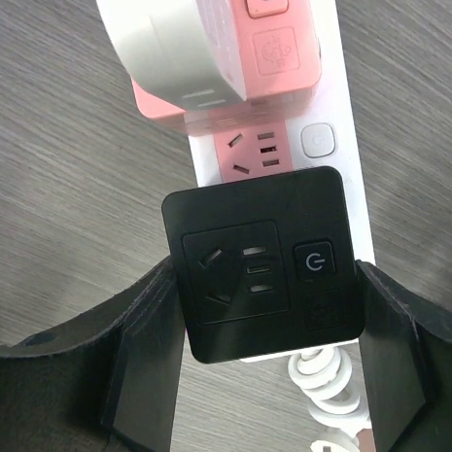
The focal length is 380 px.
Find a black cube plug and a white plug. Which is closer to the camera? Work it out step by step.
Black cube plug: at (261, 250), depth ≈ 12.3 cm
White plug: at (173, 33), depth ≈ 7.0 cm
Comparison: 7.0 < 12.3
Closer to the camera: white plug
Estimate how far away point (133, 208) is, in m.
0.243
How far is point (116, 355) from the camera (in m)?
0.076
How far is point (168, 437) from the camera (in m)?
0.116
